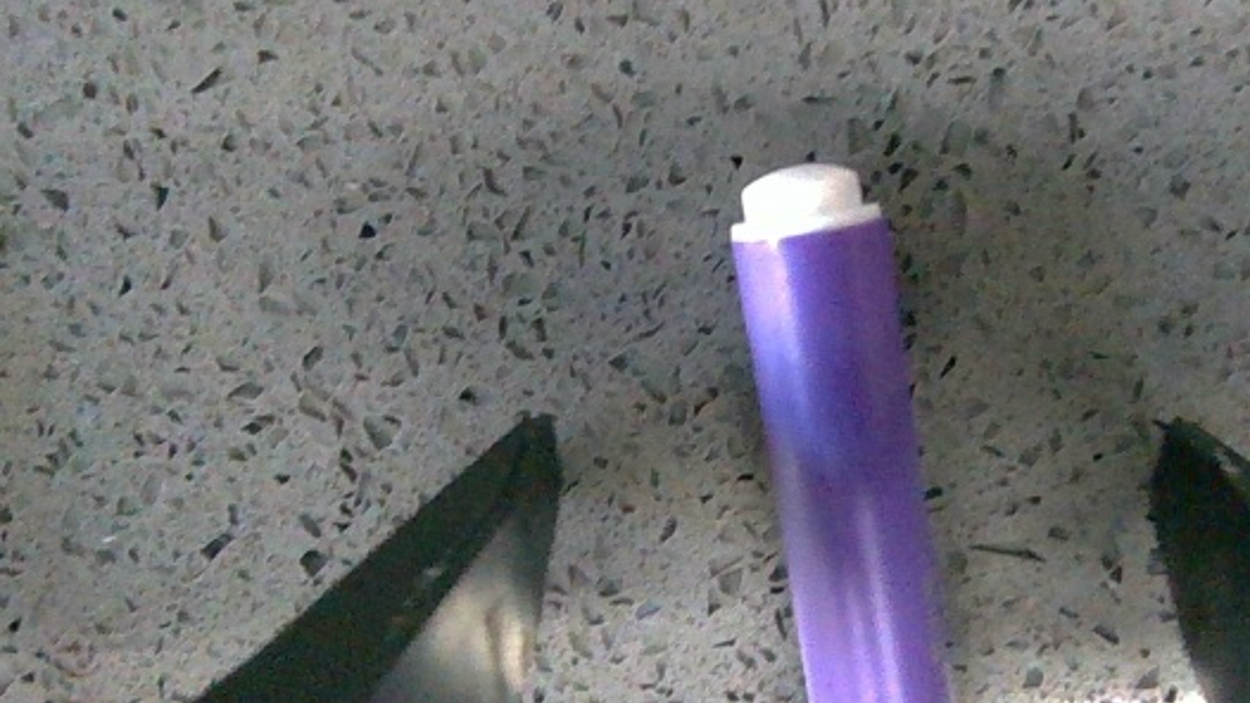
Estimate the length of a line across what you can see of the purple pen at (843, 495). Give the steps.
Real size ≈ 1.4 cm
Edges: (781, 505), (919, 483)
Apparent size = sqrt((919 - 781)^2 + (505 - 483)^2) = 140 px
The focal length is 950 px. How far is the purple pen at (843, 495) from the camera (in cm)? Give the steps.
Distance from the camera = focal length * real size / apparent size = 950 * 1.4 / 140 = 9.5 cm
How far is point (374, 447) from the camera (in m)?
0.103
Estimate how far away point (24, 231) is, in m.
0.102
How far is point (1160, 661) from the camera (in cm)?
10.3
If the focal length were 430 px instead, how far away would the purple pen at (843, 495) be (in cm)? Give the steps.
Distance from the camera = focal length * real size / apparent size = 430 * 1.4 / 140 = 4.3 cm
